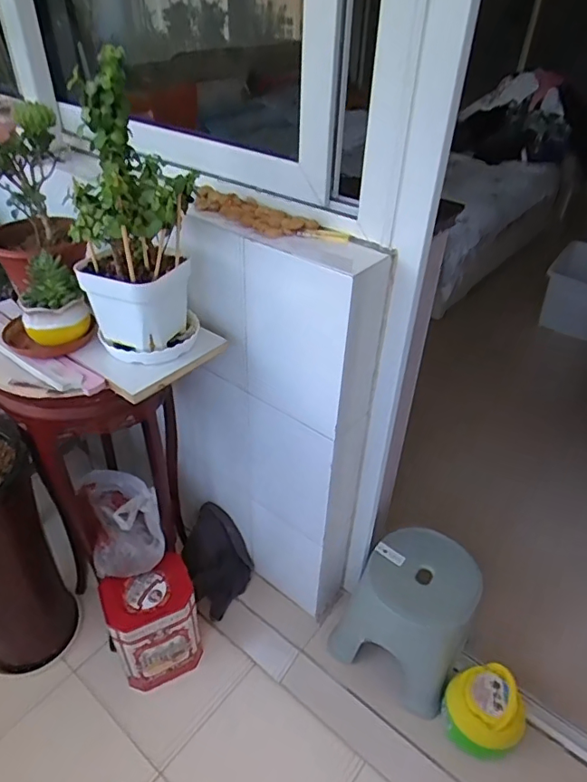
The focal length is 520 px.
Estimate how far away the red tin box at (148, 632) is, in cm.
111.6
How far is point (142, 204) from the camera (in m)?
0.67
